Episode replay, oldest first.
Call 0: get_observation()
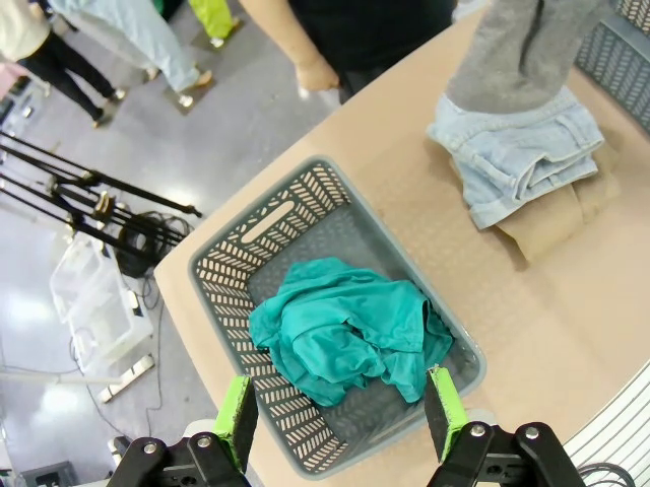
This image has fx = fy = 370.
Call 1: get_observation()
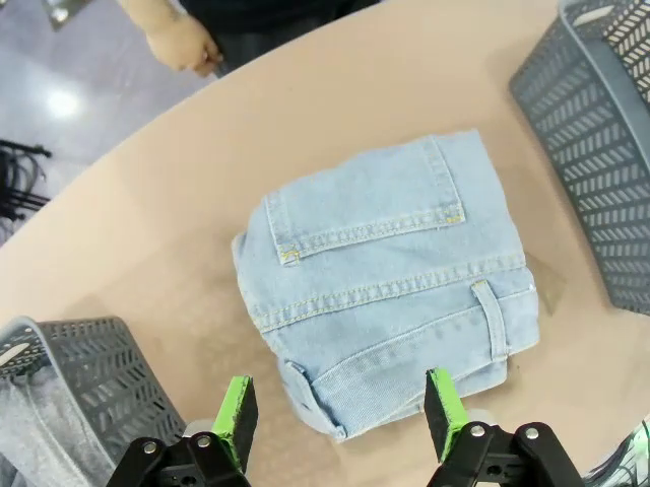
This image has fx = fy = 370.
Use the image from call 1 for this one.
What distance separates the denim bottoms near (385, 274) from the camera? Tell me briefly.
The camera is 22.6 cm from the denim bottoms near (385, 274).
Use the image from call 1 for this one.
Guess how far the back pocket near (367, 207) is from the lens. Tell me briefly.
The back pocket near (367, 207) sits about 23.3 cm away.
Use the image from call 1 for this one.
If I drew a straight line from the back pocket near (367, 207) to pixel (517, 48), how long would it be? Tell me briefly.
Roughly 27.6 cm in a straight line.
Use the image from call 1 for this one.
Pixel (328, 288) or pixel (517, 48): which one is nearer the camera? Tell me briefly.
It looks like pixel (328, 288) is nearer.
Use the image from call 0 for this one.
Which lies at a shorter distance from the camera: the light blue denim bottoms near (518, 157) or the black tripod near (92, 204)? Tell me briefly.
the light blue denim bottoms
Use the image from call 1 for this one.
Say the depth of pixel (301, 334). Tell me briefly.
21.6 cm or so.
